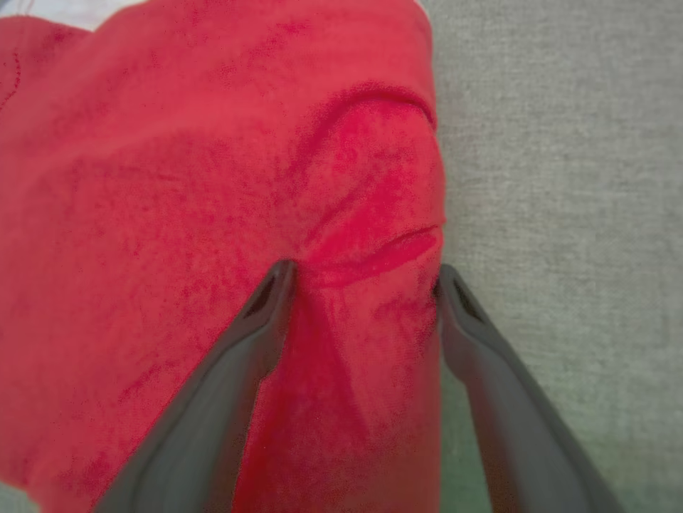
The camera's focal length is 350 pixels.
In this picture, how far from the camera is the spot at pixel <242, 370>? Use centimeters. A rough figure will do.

7 cm.

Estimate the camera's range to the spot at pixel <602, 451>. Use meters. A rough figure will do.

0.08 m.

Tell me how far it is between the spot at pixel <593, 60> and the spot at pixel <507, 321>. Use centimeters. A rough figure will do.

9 cm.

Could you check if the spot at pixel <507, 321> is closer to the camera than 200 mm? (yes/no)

Yes.

